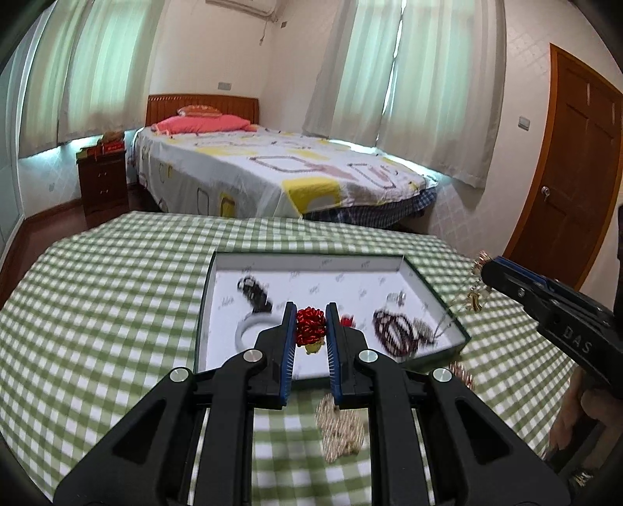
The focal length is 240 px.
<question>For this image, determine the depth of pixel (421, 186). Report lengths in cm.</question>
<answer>140.5</answer>
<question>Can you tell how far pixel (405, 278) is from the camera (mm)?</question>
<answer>415</answer>
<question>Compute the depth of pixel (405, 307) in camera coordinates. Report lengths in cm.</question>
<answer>35.3</answer>
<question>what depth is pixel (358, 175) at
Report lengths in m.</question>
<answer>0.965</answer>
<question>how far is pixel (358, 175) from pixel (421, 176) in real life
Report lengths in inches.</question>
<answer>32.0</answer>
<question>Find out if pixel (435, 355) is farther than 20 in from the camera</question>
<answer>no</answer>
